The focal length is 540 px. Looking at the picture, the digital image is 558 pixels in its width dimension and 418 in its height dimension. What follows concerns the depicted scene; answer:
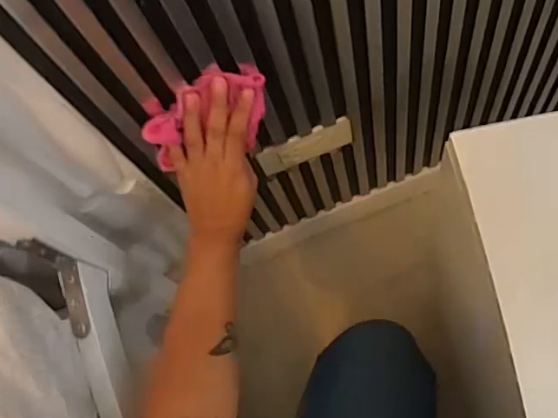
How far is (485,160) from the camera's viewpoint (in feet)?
1.239

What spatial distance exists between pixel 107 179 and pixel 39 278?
213mm

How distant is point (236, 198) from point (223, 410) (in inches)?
7.84

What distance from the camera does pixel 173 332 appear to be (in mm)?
454

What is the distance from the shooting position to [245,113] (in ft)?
1.603

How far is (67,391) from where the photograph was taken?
0.390 m

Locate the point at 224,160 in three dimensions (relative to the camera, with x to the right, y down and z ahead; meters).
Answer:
(-0.051, -0.046, 0.498)

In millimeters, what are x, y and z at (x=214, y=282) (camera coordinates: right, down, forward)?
(-59, 66, 478)

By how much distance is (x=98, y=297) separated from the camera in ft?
1.663

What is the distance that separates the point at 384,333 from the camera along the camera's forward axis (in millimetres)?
636

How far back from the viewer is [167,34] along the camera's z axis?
0.398 m

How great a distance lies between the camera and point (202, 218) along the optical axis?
1.655 ft

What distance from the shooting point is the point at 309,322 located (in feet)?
2.866

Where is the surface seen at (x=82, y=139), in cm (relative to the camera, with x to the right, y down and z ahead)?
(-18.4, -6.7, 47.2)
